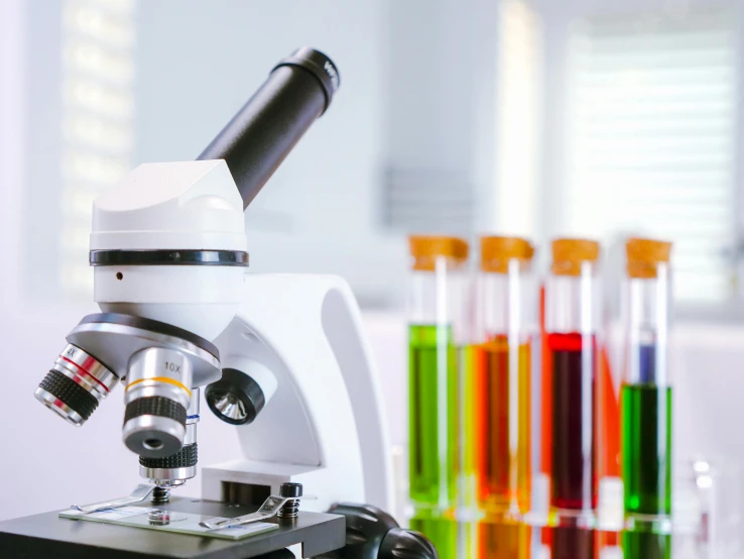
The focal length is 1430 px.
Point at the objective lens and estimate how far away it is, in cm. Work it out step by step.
Pixel: (156, 402)
Endpoints: (150, 457), (162, 348)
Span in pixels = √((162 - 150)² + (457 - 348)²) = 110 px
Real span ≈ 3.1 cm
Depth = focal length · real span / span in pixels = 1430 · 3.1 / 110 = 40.3 cm
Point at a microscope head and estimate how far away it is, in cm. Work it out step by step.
Pixel: (179, 271)
Endpoints: (83, 423), (303, 47)
Span in pixels = √((303 - 83)² + (423 - 47)²) = 436 px
Real span ≈ 12.9 cm
Depth = focal length · real span / span in pixels = 1430 · 12.9 / 436 = 42.3 cm
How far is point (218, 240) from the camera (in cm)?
43.0
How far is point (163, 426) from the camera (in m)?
0.400
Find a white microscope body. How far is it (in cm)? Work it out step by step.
Pixel: (254, 333)
Endpoints: (130, 176), (387, 509)
Span in pixels = √((387 - 130)² + (509 - 176)²) = 421 px
Real span ≈ 14.6 cm
Depth = focal length · real span / span in pixels = 1430 · 14.6 / 421 = 49.6 cm
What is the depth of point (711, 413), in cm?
72.4
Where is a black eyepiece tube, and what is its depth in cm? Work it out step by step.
Pixel: (274, 119)
Endpoints: (232, 174), (325, 54)
Span in pixels = √((325 - 232)² + (174 - 54)²) = 152 px
Real span ≈ 5.2 cm
Depth = focal length · real span / span in pixels = 1430 · 5.2 / 152 = 48.9 cm
